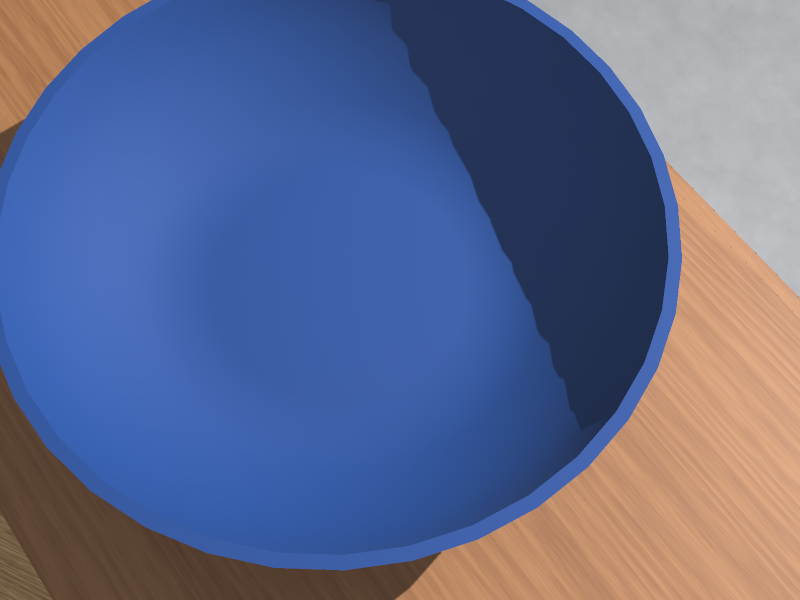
What's the camera's distance to the bowl located at [333, 271]? Measure in centimeters. Tell me briefly.
That's 27.8 centimeters.
What's the straight distance from the bowl located at [333, 271] over to pixel [58, 195]? Measure in centimeters. Tell me briefly.
Roughly 6.9 centimeters in a straight line.
How far does pixel [0, 146] lie from the point of view of this shot? Measure in centimeters. Tell me briefly.
I'd estimate 29.7 centimeters.
What's the depth to pixel [530, 221]? Measure in centimeters. Tell me briefly.
The depth is 27.9 centimeters.
